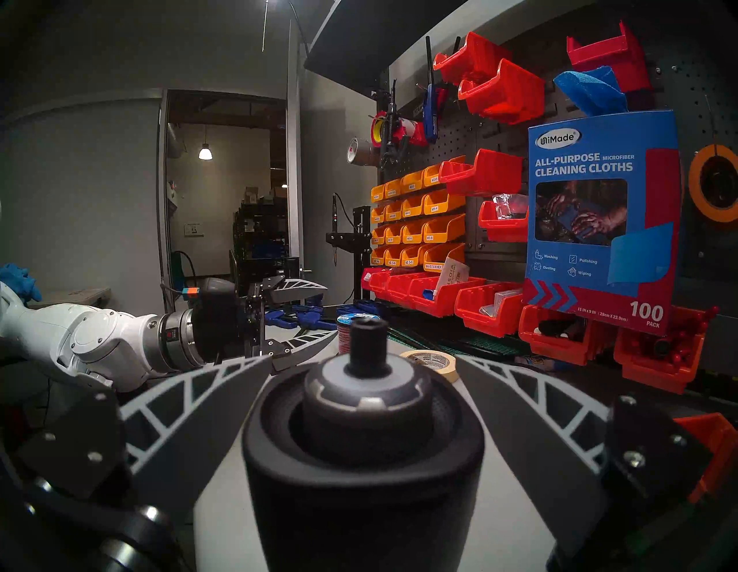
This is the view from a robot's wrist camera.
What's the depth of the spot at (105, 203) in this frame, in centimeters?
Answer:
It's roughly 183.7 centimeters from the lens.
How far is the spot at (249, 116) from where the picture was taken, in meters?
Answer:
Approximately 3.743 meters.
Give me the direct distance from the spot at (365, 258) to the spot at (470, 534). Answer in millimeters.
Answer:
Around 848 millimeters, point to point.
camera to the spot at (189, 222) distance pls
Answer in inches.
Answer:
It's roughly 150.0 inches from the lens.
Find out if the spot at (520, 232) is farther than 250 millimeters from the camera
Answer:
yes
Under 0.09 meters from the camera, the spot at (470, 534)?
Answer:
no
